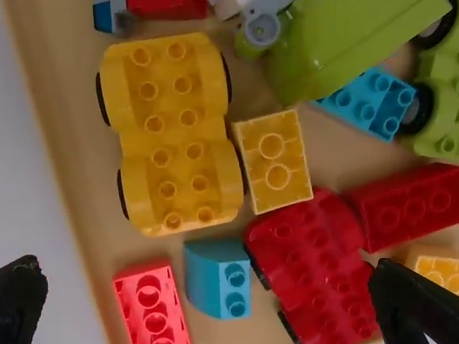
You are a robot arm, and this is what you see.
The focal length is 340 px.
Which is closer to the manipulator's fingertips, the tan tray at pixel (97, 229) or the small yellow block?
small yellow block
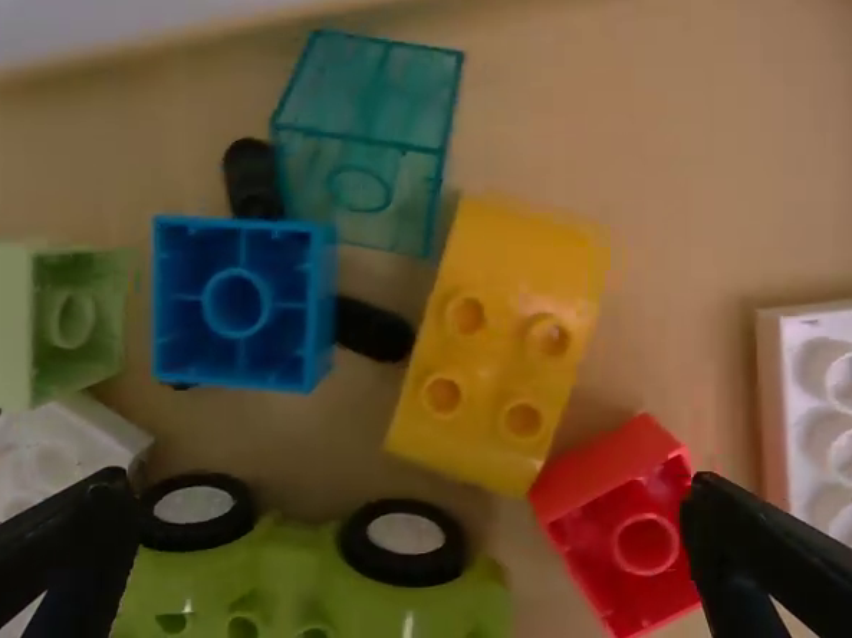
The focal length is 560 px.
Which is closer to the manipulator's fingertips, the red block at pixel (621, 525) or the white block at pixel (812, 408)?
red block
